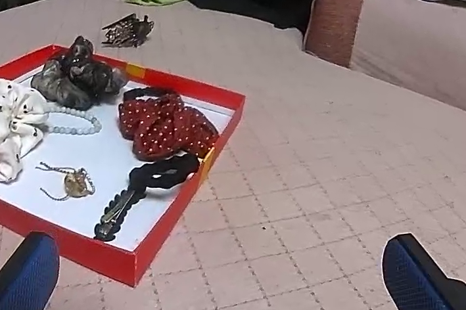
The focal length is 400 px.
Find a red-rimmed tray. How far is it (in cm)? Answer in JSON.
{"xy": [123, 264], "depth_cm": 22.7}
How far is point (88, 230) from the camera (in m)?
0.268
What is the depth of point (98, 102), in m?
0.422
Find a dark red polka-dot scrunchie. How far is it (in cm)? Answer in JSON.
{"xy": [160, 127], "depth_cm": 34.9}
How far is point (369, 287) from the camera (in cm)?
26.3
